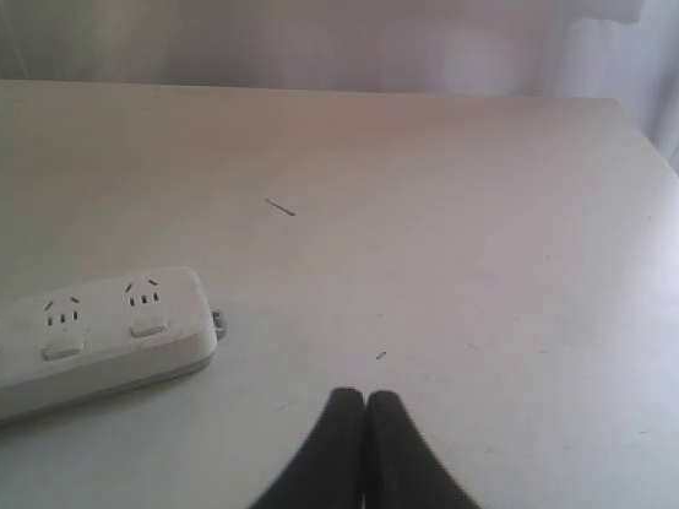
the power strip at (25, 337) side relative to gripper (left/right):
left
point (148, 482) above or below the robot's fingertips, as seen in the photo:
below
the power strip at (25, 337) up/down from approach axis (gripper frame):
down: 65 mm
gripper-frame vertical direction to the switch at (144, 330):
down
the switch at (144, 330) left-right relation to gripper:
left
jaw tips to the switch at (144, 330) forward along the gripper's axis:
171 mm
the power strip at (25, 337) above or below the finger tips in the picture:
above
